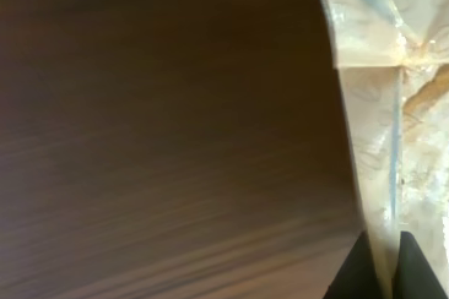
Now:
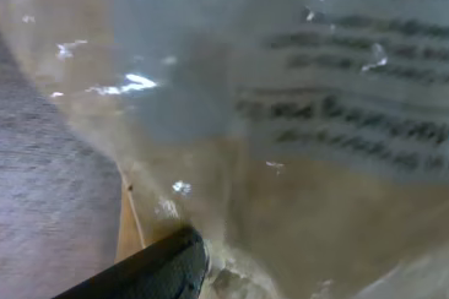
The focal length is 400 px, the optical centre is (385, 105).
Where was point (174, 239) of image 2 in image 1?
on the gripper
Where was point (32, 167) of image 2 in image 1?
out of view
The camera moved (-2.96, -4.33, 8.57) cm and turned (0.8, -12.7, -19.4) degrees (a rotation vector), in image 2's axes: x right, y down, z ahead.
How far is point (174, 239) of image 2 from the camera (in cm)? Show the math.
Match in image 1: it moves with the camera, so can't triangulate
Estimated depth: about 8.5 cm
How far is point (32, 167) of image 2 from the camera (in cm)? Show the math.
Match in image 1: out of view, so can't triangulate
Estimated depth: about 9.3 cm
